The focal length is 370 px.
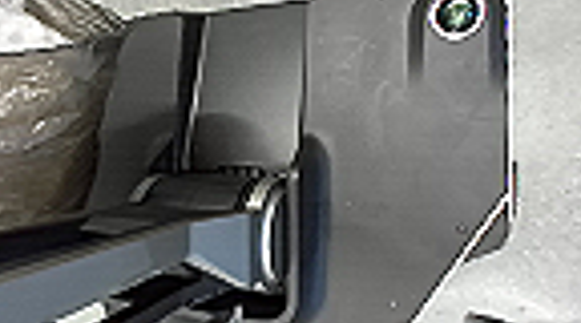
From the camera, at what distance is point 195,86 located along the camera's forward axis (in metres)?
0.55

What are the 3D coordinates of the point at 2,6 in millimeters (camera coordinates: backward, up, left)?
(-320, 133, 246)

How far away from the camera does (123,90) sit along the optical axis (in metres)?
0.55

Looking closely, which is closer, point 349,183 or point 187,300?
point 187,300

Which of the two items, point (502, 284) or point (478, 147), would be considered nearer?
point (478, 147)

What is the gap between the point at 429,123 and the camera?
39.0 centimetres

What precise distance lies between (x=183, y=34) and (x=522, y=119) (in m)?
0.56

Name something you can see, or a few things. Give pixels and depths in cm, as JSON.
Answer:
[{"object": "bag", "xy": [30, 139], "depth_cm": 33.5}]

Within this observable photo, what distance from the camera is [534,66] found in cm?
58.8

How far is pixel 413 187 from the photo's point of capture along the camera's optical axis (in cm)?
39.0

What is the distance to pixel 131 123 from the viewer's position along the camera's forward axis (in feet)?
1.77

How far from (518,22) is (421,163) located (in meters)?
0.39

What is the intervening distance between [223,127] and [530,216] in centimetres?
52.5

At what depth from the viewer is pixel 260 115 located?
0.50 m

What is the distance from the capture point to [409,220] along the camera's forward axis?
38.7cm

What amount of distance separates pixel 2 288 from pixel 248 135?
0.36 metres

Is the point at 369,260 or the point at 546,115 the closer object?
the point at 369,260

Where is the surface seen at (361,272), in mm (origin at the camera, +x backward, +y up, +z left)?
(-397, -122, -77)
